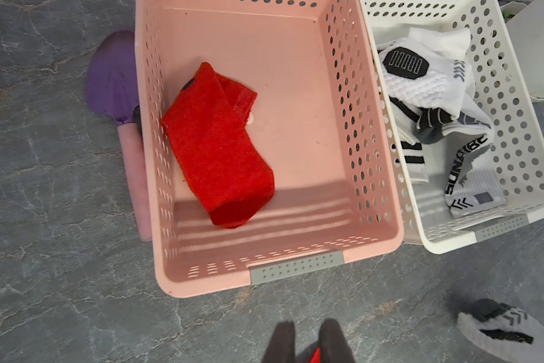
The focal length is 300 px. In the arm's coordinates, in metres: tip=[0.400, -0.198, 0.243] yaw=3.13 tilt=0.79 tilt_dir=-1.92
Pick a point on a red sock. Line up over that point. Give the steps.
Red sock: pixel (228, 173)
Going straight down, the gripper lands at: (229, 283)
Gap right in the picture ≈ -0.009 m
Gap up in the picture ≈ 0.100 m
Picture right, in the arm's axes = (cos(yaw), sin(yaw)) = (cos(3.13), sin(3.13)) = (-1.000, 0.012)
Picture up, in the arm's axes = (-sin(yaw), cos(yaw)) = (-0.012, -1.000)
Move = gap right · picture right + gap up · picture up = -0.009 · (-1.000, 0.012) + 0.100 · (-0.012, -1.000) = (0.008, -0.100) m
Goal = tip + move = (0.400, -0.198) + (0.008, -0.100) = (0.408, -0.298) m
Length of the move = √(0.008² + (-0.100)²) = 0.100 m
Lined up to begin with (within 0.02 m)? 0.100 ≥ 0.02, so no
